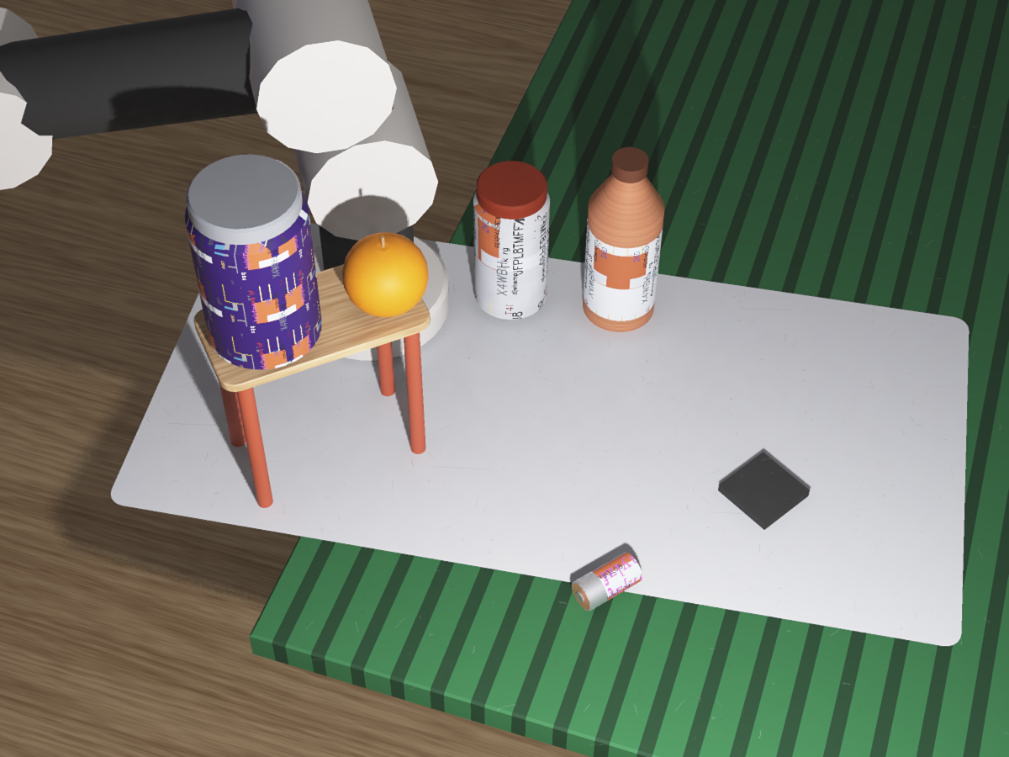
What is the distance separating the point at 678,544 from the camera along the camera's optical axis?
1317 millimetres

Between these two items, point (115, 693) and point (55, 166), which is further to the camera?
point (55, 166)

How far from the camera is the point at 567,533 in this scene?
132.3 cm

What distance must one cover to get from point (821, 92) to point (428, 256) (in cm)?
48.0

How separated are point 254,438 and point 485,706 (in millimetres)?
271

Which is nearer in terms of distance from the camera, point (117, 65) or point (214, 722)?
point (117, 65)

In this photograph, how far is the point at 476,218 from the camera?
139.9cm

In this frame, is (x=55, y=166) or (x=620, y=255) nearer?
(x=620, y=255)

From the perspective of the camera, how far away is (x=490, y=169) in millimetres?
1397

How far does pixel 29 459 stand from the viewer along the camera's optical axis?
7.316 feet

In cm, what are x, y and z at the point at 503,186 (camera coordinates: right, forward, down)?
(-0.1, 138.3, -16.2)

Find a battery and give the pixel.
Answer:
(606, 581)

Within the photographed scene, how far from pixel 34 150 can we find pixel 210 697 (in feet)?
2.88

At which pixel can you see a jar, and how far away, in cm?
(254, 261), 113.2 cm

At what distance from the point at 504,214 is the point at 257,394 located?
26.5 centimetres

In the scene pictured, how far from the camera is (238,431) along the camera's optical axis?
1365 mm

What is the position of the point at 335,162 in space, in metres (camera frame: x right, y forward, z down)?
(-0.131, 1.271, -0.167)

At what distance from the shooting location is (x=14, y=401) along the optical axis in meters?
2.30

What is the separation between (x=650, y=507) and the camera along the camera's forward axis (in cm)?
134.0
